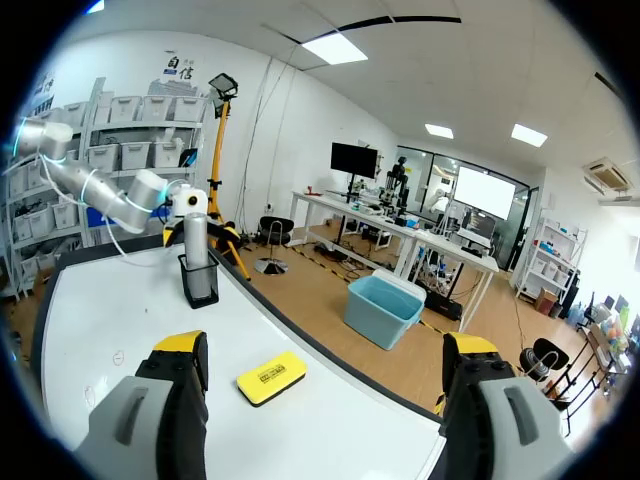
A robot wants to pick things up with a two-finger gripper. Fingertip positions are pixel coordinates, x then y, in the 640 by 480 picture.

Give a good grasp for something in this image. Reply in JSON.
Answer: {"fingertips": [[245, 369], [292, 399]]}

